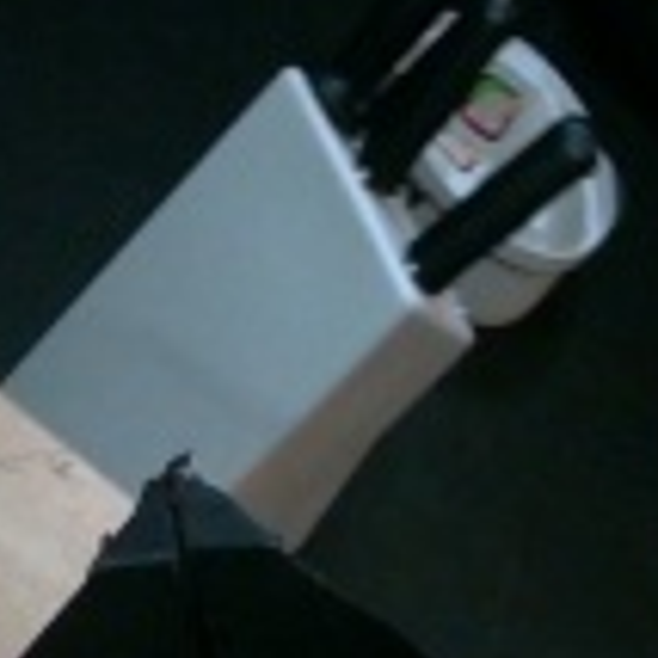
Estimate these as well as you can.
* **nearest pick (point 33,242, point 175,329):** point 175,329
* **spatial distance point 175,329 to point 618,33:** 0.453 m
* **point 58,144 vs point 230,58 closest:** point 58,144
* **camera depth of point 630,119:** 0.637 m
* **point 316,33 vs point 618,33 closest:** point 316,33
